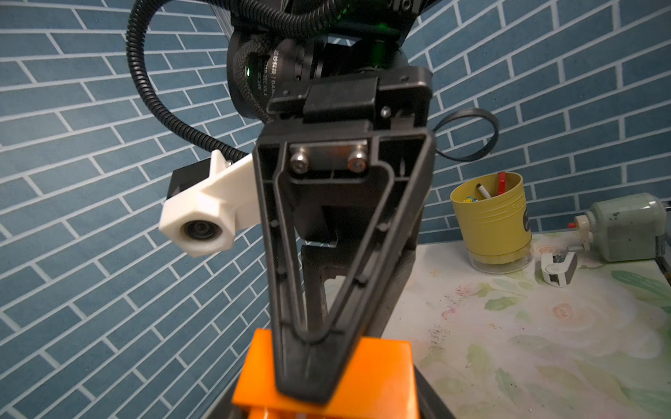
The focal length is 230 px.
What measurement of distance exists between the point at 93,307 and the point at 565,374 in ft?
2.43

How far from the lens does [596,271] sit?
1.243 ft

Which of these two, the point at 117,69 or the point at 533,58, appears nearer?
the point at 533,58

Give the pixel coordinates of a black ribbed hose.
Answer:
(138, 72)

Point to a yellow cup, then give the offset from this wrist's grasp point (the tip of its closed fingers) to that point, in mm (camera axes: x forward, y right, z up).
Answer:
[490,213], offset (324, 289, 68)

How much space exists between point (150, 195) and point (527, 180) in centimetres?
83.1

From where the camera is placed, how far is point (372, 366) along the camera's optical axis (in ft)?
0.23

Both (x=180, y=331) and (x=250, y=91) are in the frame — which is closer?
(x=250, y=91)

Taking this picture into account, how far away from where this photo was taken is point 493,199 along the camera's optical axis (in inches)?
16.06

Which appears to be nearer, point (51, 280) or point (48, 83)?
point (51, 280)

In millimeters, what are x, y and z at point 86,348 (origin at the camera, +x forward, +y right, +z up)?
(420, -432, -208)

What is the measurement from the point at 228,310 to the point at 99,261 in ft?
0.91

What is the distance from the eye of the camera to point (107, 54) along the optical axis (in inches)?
19.61

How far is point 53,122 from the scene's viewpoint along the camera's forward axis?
16.94 inches

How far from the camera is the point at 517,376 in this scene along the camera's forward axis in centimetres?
30.8

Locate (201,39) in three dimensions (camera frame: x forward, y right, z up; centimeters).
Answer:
(65.3, -35.0, 48.0)

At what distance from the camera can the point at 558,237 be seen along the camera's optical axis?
0.47 metres

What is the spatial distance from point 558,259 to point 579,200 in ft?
0.57

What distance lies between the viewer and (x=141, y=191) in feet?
1.68
